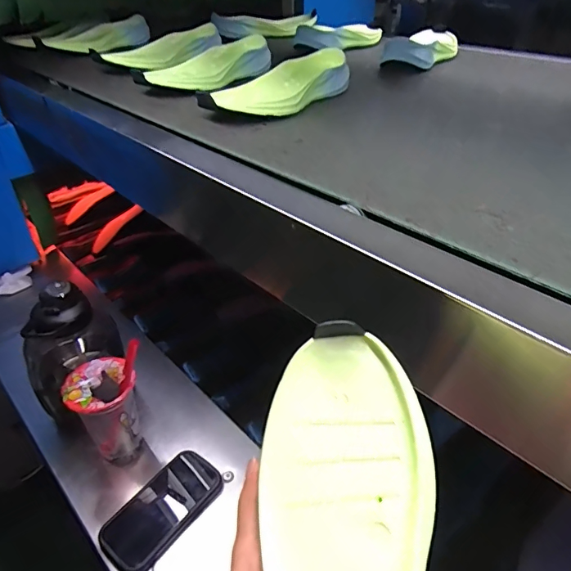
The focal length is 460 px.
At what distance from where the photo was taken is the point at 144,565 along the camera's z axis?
543 millimetres

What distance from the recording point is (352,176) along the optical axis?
1.439ft

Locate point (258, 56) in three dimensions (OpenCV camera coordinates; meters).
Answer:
(-0.045, -0.391, 0.780)

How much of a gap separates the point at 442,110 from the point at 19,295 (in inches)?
36.60

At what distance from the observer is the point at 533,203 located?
1.281ft

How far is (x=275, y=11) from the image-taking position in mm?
1307

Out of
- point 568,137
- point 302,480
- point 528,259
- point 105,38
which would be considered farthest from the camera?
point 105,38

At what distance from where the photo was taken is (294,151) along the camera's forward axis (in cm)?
49.6

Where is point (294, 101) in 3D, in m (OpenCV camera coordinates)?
(0.011, -0.241, 0.599)

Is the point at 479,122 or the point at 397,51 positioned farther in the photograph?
the point at 397,51

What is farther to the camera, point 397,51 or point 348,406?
point 397,51

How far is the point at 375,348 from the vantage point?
27.3cm

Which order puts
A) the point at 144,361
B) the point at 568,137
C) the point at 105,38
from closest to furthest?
the point at 568,137, the point at 144,361, the point at 105,38

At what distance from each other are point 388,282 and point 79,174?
89.0cm

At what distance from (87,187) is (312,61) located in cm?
91.8

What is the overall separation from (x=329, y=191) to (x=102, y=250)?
963 millimetres

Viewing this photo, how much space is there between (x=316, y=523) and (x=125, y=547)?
0.41 m

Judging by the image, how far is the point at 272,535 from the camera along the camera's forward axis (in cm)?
26.1

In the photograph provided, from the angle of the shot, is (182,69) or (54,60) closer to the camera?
(182,69)

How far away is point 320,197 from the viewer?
1.342ft

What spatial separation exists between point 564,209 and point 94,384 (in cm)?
57.4

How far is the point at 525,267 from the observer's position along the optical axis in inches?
12.36

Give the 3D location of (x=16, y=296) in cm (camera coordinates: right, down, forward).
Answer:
(-59.3, 2.4, 101.1)
